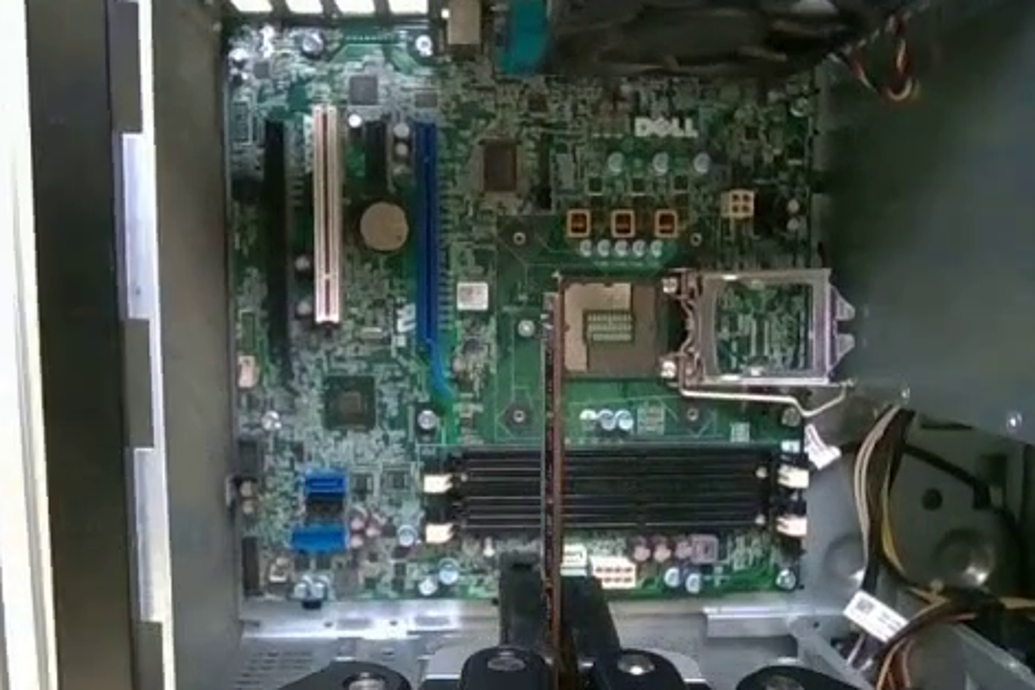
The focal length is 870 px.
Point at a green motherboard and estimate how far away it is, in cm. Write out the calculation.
Pixel: (423, 196)
Opposite edges: (520, 78), (526, 550)
Size in the image = sqrt((526 - 520)^2 + (550 - 78)^2) = 472 px
True size: about 20.0 cm
Depth = focal length * true size / size in the image = 870 * 20.0 / 472 = 36.9 cm
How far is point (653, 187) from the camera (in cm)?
36.7
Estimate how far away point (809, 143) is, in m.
0.367
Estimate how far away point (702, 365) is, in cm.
36.9
